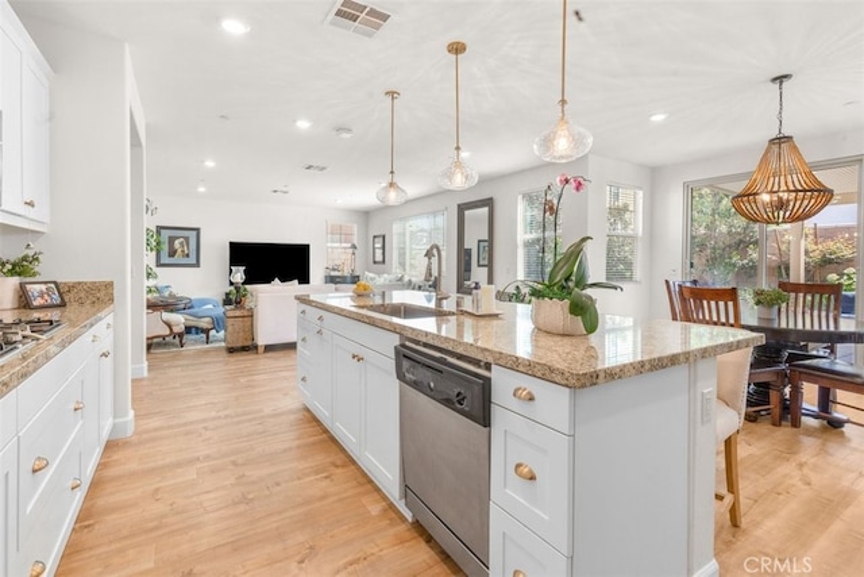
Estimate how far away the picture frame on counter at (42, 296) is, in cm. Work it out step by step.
Edge pixels: (23, 295), (62, 293)
Actual size: about 21.9 cm
Apparent size = sqrt((62 - 23)^2 + (295 - 293)^2) = 39 px
Focal length: about 440 px
Depth = focal length * actual size / apparent size = 440 * 21.9 / 39 = 247.1 cm
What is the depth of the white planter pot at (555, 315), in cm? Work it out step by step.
Edge pixels: (531, 317), (581, 320)
Actual size: about 18.2 cm
Apparent size = sqrt((581 - 531)^2 + (320 - 317)^2) = 50 px
Depth = focal length * actual size / apparent size = 440 * 18.2 / 50 = 160.2 cm
